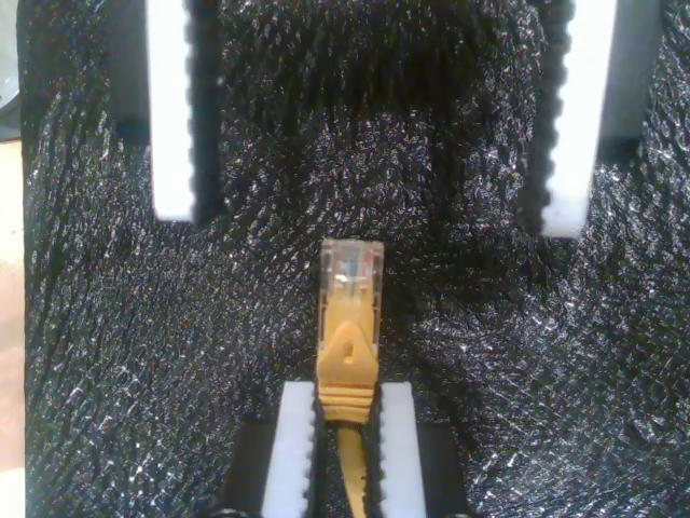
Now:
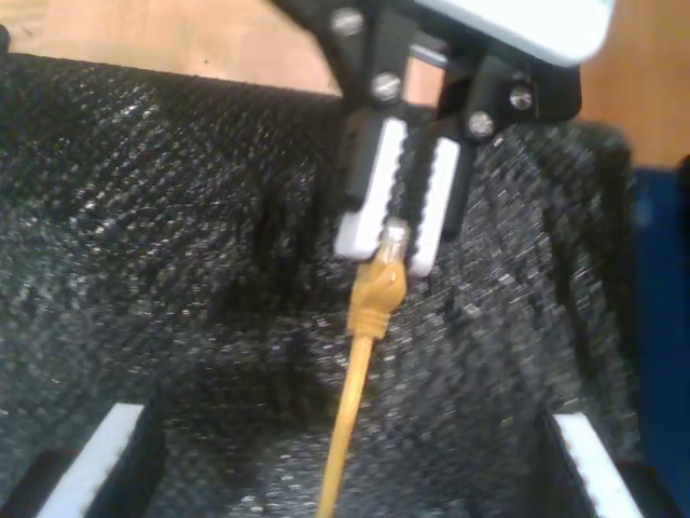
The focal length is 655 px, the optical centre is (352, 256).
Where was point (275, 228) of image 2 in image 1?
[374, 101]
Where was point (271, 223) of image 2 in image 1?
[368, 97]
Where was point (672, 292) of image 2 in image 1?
out of view
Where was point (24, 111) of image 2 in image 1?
[75, 32]
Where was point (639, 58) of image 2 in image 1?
out of view
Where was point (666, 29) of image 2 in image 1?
out of view
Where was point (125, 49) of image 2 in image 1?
out of view
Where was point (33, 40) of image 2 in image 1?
out of view
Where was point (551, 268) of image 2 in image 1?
out of view
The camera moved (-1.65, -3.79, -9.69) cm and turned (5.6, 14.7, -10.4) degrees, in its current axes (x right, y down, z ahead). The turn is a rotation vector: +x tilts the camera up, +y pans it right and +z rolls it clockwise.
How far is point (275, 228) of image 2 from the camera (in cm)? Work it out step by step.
Match in image 1: (374, 101)
Lens distortion: small
Corrected for the turn = (374, 101) rotated by (-5.6, -14.7, 10.4) degrees = (228, 156)
Disparity in y = 156 − 228 = -72 px
Pixels from centre = 156 − 256 = -100 px
Depth = (focal length × move down − pixels from centre × move ahead) / disparity = (655 × (-3.79) − (-100) × (-9.69)) / (-72) = (-2482.45 − 969) / (-72) = -3451.45 / (-72) = 47.9 cm
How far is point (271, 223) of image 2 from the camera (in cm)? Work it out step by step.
Match in image 1: (368, 97)
Lens distortion: small
Corrected for the turn = (368, 97) rotated by (-5.6, -14.7, 10.4) degrees = (222, 151)
Disparity in y = 151 − 223 = -72 px
Pixels from centre = 151 − 256 = -105 px
Depth = (focal length × move down − pixels from centre × move ahead) / disparity = (655 × (-3.79) − (-105) × (-9.69)) / (-72) = (-2482.45 − 1017.45) / (-72) = -3499.9 / (-72) = 48.6 cm
